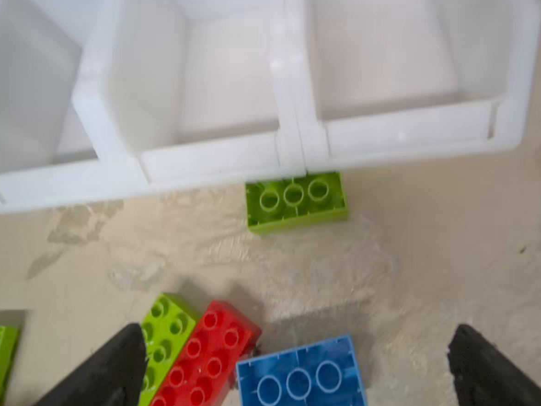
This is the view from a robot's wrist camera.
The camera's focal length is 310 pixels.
Tell me the distance from the viewpoint to the red brick at column 203, row 369.
a. 189mm
b. 48mm
c. 96mm
a

Please report the distance between the lens and the upturned blue brick at column 301, row 383.
a. 173mm
b. 91mm
c. 48mm
a

Compared to the green brick at column 168, row 345, how much farther from the lens is the spot at pixel column 353, row 59?
a. 33mm
b. 15mm
c. 161mm
d. 73mm
a

Could you check which is nearer to the camera, the spot at pixel column 63, row 393 or the spot at pixel column 160, row 37?
a. the spot at pixel column 160, row 37
b. the spot at pixel column 63, row 393
b

Quick check: how far is the red brick at column 203, row 369 from the spot at pixel column 308, row 89?
a. 80mm
b. 40mm
c. 158mm
c

How much distance separates the camera from the spot at pixel column 308, row 89?
a. 328mm
b. 161mm
b

Estimate the distance from the camera to the spot at pixel column 161, row 75.
a. 240mm
b. 528mm
a

distance camera the spot at pixel column 405, row 115
a. 421mm
b. 164mm
c. 263mm
b

